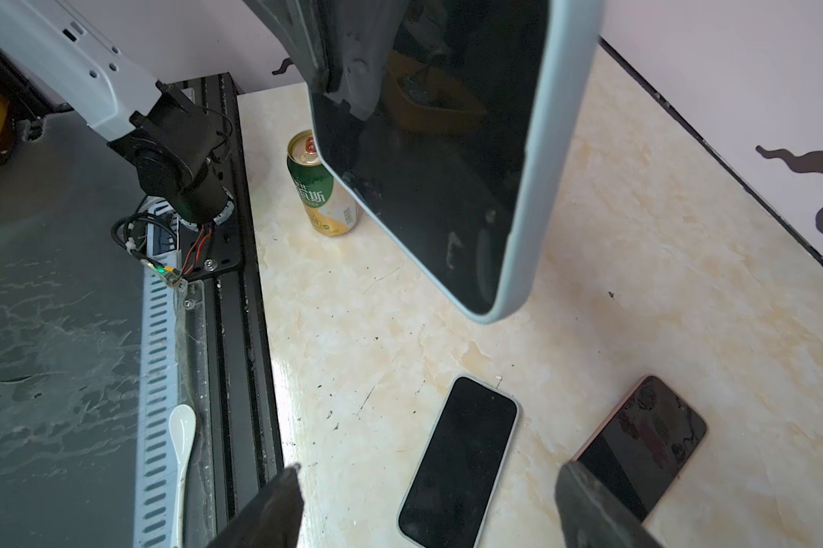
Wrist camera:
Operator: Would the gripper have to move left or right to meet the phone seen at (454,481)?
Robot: Right
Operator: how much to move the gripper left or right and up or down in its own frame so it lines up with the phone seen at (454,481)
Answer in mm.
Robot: Right: 27 millimeters / down: 210 millimeters
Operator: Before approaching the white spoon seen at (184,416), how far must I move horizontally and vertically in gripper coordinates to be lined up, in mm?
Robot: Left: 237 millimeters / down: 169 millimeters
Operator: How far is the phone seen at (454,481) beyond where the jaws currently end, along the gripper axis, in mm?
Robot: Around 148 millimeters
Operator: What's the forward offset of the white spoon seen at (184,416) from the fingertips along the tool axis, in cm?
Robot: Around 18.7 centimeters
